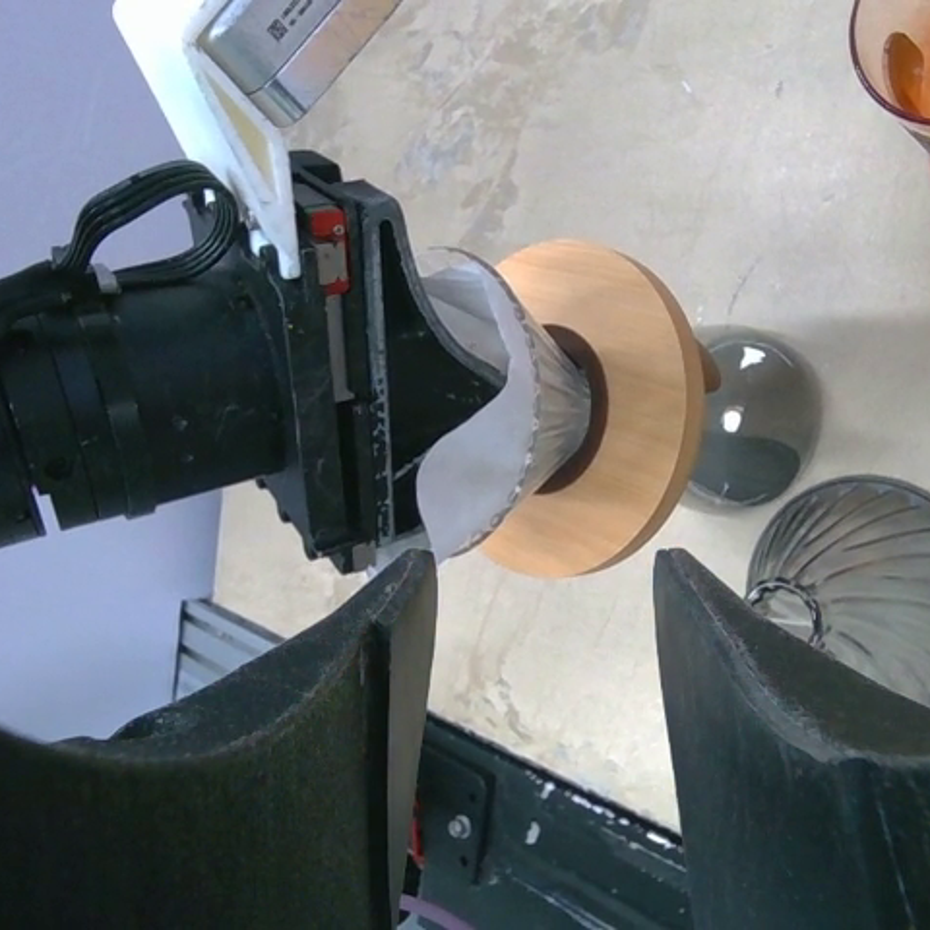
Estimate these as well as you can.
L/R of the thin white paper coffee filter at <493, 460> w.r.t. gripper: Left
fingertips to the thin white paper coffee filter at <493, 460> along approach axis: 73 millimetres
